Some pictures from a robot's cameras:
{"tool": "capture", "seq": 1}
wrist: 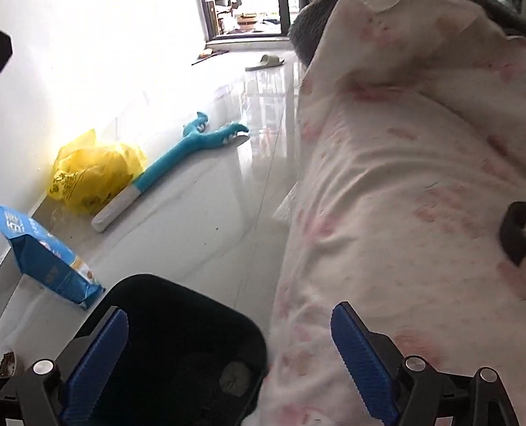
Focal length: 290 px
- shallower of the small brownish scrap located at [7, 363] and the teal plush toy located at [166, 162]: small brownish scrap
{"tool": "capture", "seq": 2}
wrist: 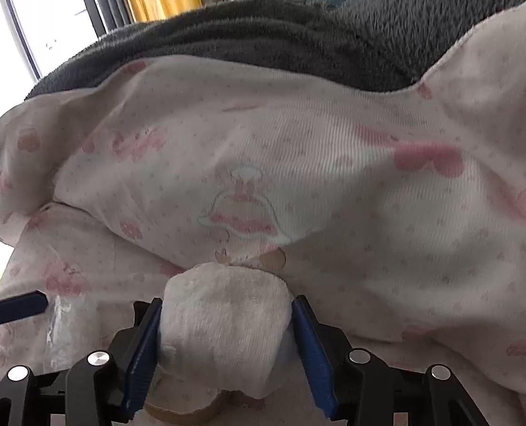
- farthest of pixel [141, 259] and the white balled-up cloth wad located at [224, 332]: pixel [141, 259]
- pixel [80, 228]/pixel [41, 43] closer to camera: pixel [80, 228]
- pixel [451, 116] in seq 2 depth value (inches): 5
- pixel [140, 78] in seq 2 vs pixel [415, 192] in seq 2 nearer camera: pixel [415, 192] in seq 2
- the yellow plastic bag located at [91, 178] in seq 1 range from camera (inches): 30
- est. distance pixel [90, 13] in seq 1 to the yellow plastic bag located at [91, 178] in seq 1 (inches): 29
